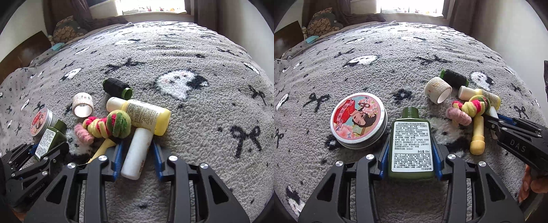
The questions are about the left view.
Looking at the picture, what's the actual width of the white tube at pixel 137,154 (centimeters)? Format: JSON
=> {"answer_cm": 1.9}
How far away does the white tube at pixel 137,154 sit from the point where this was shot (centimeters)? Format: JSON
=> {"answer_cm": 9.3}
